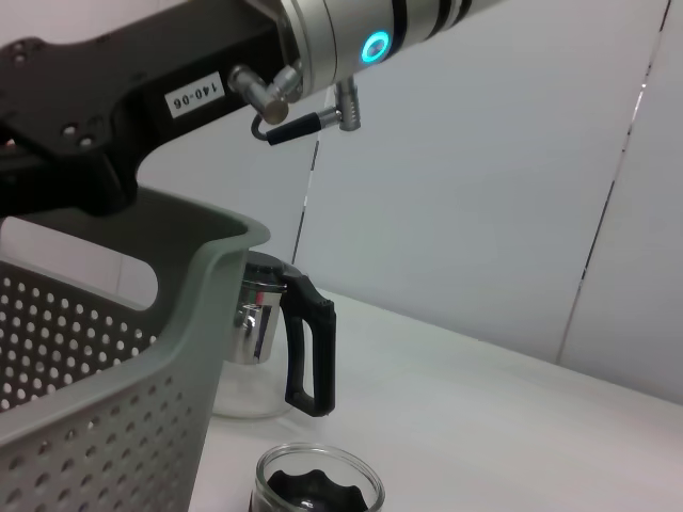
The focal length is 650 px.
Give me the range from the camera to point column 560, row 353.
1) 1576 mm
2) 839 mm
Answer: 2
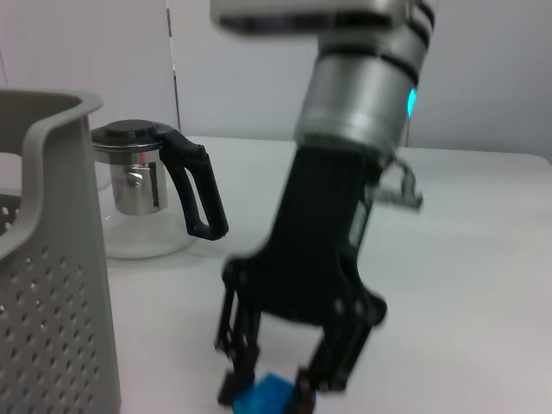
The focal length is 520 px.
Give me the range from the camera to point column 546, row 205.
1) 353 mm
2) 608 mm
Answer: 2
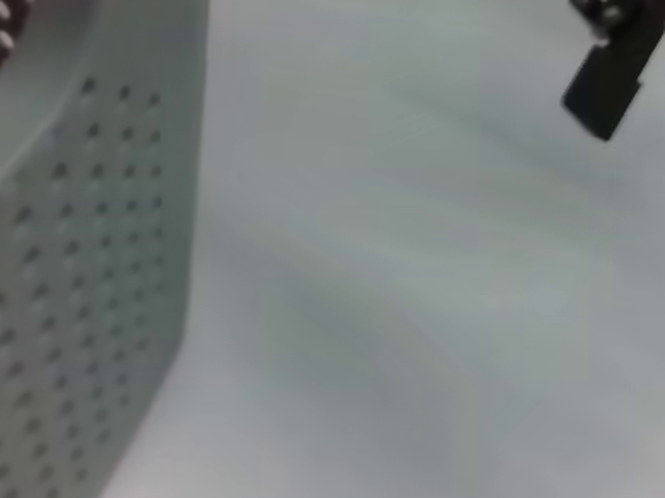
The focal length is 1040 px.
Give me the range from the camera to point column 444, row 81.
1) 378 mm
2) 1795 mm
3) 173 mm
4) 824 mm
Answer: 1
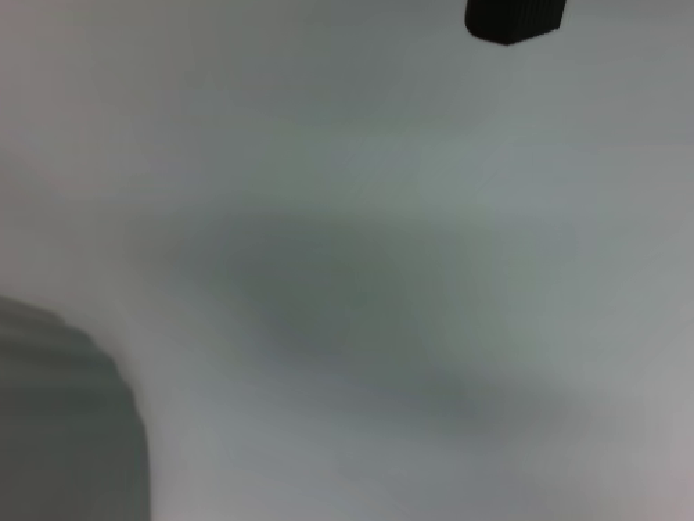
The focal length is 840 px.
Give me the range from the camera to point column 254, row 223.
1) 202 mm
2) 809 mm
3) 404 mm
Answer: 1
